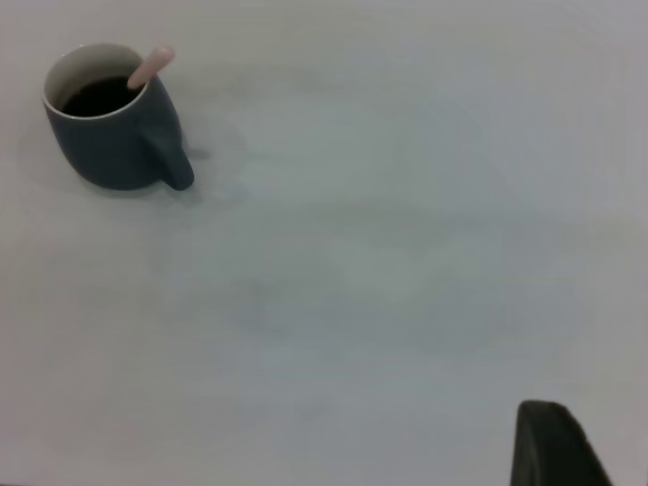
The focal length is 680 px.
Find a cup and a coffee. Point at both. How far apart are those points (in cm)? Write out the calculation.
Cup: pixel (126, 148), depth ≈ 52.8 cm
Coffee: pixel (101, 98), depth ≈ 54.5 cm
Difference across the image ≈ 4.9 cm
Depth difference = 54.5 - 52.8 = 1.7 cm
Straight-line distance = sqrt(difference across the image^2 + depth difference^2) = sqrt(4.9^2 + 1.7^2) = 5.2 cm
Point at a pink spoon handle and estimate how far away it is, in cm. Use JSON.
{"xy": [161, 60], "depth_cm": 50.8}
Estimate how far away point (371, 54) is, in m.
0.654
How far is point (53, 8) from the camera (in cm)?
68.4
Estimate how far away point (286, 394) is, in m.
0.490
